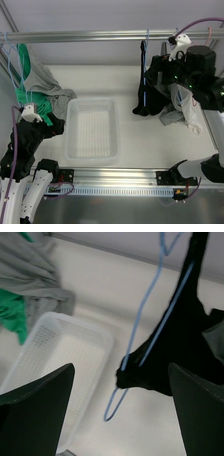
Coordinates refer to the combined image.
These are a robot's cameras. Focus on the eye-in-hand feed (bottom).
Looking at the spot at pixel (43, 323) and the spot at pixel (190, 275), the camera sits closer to the spot at pixel (190, 275).
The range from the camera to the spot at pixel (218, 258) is 21.9 inches.
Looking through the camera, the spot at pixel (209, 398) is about 3.1 inches away.
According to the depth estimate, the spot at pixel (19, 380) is 22.9 inches from the camera.
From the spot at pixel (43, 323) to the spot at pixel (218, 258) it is 23.3 inches.
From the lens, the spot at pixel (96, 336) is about 22.4 inches away.
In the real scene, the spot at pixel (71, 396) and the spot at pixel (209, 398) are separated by 22.1 inches, point to point.
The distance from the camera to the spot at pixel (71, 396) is 23.3 inches.
